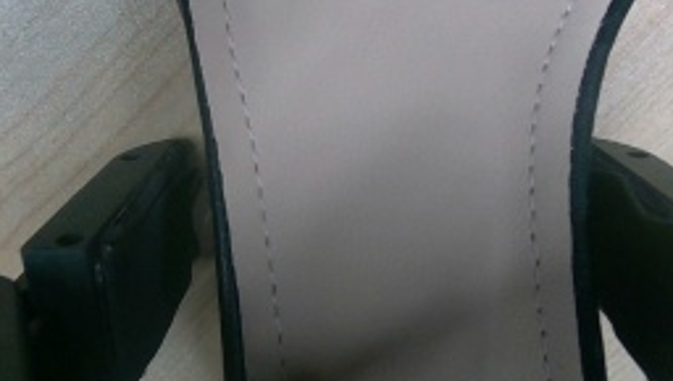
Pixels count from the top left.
Pixel (6, 135) and pixel (72, 324): distance, in centimetres? 4.4 centimeters
What distance separates pixel (655, 85) from the camera, in centimetres? 10.1 centimeters
Tell me the distance from the viewpoint to pixel (14, 198). Report lengths in centimetres. 9.7 centimeters
In this picture, how far from the camera is pixel (72, 324), in centimetres? 6.6 centimeters
Estimate the camera's range to pixel (619, 69). Report lengths in centimetres. 9.9 centimeters
What's the range from the camera to pixel (116, 109), in centimetres? 9.4 centimeters
